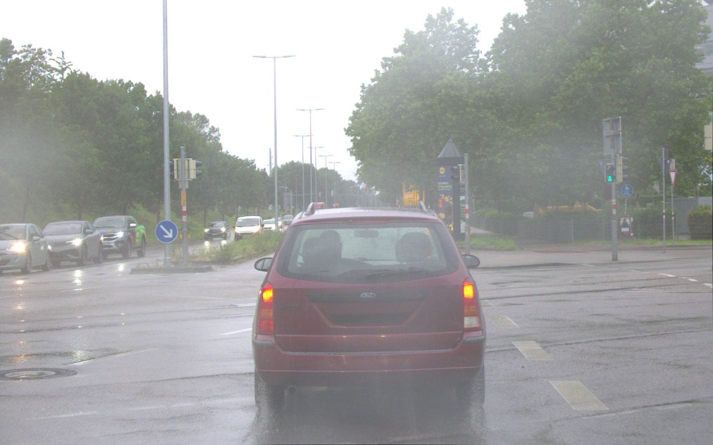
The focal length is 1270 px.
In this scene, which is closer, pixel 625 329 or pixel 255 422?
pixel 255 422

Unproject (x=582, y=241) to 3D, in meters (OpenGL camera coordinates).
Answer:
(12.48, -1.28, -69.62)

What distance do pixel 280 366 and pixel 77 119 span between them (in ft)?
214

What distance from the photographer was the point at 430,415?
8.17m

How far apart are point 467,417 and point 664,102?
203ft

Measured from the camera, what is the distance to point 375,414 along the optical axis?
8.20 metres

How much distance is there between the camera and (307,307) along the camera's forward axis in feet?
26.8

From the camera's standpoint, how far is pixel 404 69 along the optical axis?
69.8 metres

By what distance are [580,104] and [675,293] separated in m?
47.3

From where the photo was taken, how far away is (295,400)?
8.27 m

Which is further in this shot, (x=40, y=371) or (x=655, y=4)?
(x=655, y=4)

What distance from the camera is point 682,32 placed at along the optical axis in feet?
218

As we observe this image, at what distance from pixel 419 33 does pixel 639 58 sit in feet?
43.8

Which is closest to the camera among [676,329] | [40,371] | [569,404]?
[569,404]

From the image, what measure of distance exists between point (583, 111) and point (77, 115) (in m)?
27.9

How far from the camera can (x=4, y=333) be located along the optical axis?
630 inches

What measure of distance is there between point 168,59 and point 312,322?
2564 cm

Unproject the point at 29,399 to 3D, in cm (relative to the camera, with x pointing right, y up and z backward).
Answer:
(-262, -146, -1030)

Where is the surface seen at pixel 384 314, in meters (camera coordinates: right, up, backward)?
(0.20, -0.62, -8.21)

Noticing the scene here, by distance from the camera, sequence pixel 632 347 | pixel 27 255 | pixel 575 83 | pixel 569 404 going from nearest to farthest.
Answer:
pixel 569 404, pixel 632 347, pixel 27 255, pixel 575 83

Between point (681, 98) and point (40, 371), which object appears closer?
point (40, 371)

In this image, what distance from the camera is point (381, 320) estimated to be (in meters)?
8.21

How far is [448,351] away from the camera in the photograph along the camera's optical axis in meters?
8.19
